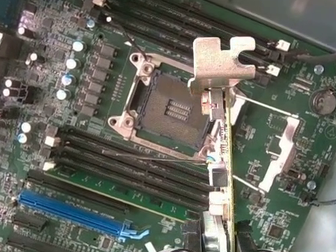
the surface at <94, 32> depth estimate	0.264 m
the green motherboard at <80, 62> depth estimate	0.267 m
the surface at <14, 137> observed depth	0.279 m
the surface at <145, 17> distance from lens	0.258 m
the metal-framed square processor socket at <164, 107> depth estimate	0.265 m
